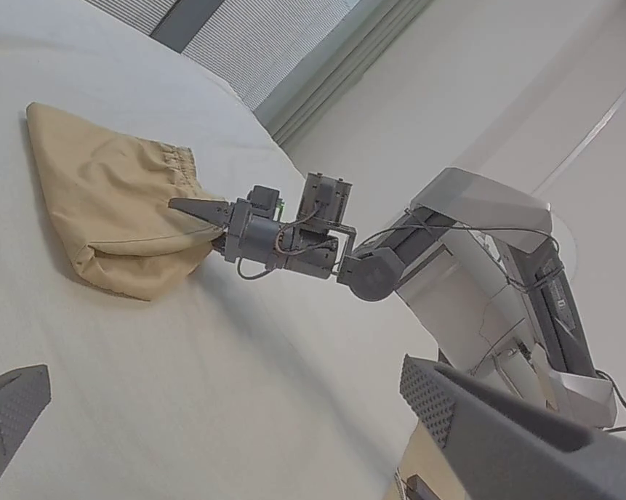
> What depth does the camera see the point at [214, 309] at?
~0.47 m
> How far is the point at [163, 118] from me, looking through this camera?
~0.73 m
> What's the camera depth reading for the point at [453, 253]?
~2.46 m
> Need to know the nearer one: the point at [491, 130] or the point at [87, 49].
The point at [87, 49]
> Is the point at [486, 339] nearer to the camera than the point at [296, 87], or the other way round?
The point at [296, 87]
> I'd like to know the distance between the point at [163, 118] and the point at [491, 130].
~1.94 m
